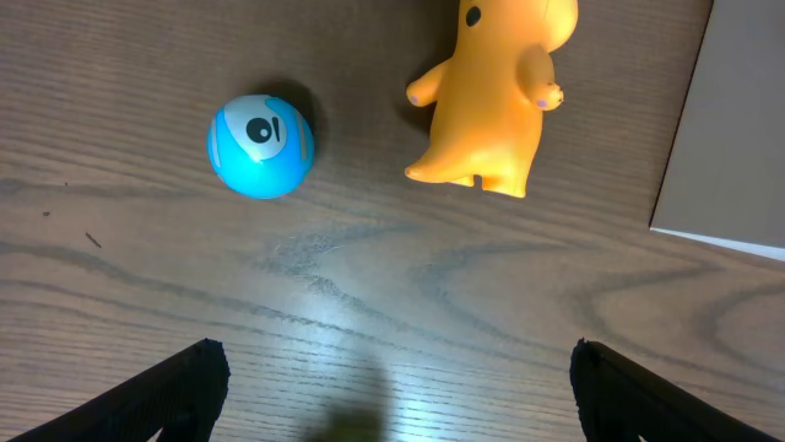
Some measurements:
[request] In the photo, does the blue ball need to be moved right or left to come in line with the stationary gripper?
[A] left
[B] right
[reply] B
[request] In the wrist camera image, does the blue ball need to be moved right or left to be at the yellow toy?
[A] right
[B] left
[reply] A
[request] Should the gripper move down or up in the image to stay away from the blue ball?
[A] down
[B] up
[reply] A
